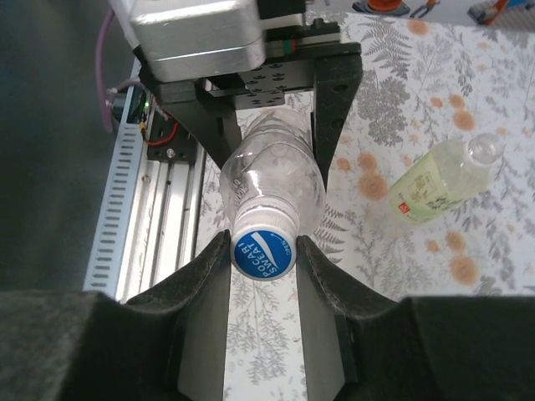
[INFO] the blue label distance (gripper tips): 12 mm
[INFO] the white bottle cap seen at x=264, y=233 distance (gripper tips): 14 mm
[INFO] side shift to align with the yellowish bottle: 176 mm to the right
